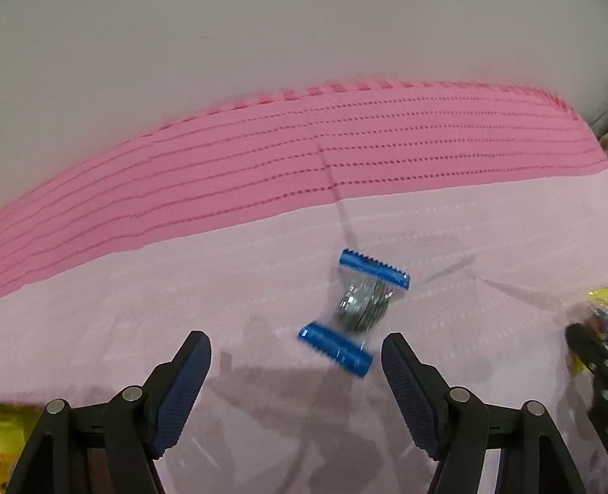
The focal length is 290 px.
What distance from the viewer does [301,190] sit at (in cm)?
17.8

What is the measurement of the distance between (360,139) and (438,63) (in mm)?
167

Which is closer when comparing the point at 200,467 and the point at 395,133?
the point at 200,467

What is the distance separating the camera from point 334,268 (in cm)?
15.0

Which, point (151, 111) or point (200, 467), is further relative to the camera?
point (151, 111)

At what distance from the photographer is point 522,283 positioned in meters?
0.130

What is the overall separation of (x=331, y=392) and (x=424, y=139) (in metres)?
0.178

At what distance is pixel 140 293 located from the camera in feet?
0.511

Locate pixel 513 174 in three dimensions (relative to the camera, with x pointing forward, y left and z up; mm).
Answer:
(168, -155, 55)

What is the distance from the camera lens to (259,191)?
0.599 feet

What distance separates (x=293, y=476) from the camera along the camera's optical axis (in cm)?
10.4

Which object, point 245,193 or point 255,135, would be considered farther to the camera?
point 255,135

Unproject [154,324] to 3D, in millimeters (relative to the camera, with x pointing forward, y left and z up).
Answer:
(145, 85, -44)

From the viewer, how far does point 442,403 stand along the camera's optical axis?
2.64 inches

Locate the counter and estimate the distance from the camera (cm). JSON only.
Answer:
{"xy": [154, 298], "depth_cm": 15.3}

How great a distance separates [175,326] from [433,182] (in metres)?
0.178

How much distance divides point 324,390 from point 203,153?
18.4 centimetres

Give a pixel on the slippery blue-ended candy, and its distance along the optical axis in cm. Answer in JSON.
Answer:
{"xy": [355, 310], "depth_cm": 13.7}

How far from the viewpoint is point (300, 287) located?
0.148m
